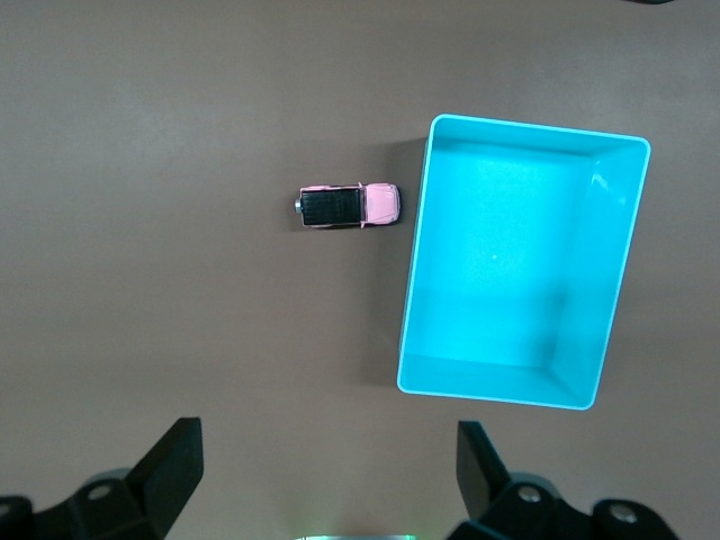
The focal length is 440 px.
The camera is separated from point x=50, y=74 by 55.0 cm.
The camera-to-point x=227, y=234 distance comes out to 58.2 cm.
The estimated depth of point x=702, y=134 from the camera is 55.1 cm.
